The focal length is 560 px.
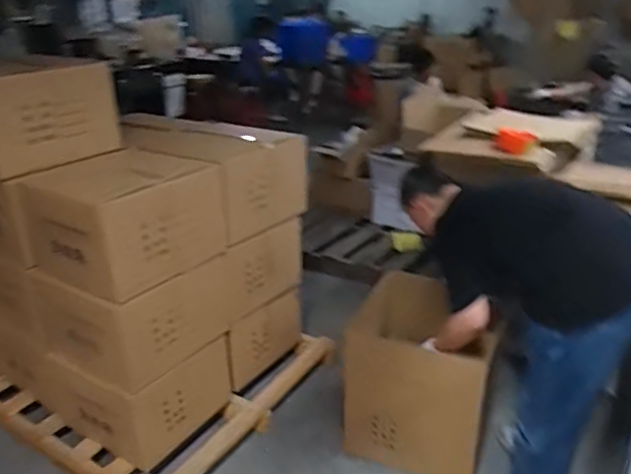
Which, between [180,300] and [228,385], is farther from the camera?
[228,385]

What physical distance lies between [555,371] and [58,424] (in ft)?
4.946

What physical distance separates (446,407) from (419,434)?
11.9 centimetres

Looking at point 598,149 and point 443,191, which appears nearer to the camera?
point 443,191

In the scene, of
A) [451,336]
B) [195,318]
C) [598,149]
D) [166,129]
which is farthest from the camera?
[598,149]

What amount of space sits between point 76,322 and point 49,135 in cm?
52.8

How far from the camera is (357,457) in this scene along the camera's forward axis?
5.923 ft

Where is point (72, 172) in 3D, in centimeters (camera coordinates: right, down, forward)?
(-70.6, -18.8, 158.3)

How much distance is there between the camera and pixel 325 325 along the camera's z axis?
242.9 cm

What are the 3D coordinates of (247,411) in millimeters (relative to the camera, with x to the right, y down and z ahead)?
(-227, 582, 1856)

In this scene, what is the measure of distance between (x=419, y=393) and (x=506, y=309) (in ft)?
1.195

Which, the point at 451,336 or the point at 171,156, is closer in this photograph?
the point at 451,336

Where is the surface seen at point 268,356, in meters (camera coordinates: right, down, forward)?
(-0.173, 0.438, 2.045)

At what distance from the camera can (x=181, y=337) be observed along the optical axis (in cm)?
162.5

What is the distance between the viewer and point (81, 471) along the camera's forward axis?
1.660 m

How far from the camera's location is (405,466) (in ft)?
5.753

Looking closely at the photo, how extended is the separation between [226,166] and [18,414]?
1102mm

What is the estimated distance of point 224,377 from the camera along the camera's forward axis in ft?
6.104

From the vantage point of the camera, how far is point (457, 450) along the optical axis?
1.694 meters

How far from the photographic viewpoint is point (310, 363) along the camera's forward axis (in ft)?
7.036

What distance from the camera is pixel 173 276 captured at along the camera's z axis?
1536 millimetres

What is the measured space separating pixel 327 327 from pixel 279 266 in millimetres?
574

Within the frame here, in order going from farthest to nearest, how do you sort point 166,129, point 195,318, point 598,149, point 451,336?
point 598,149 → point 166,129 → point 195,318 → point 451,336
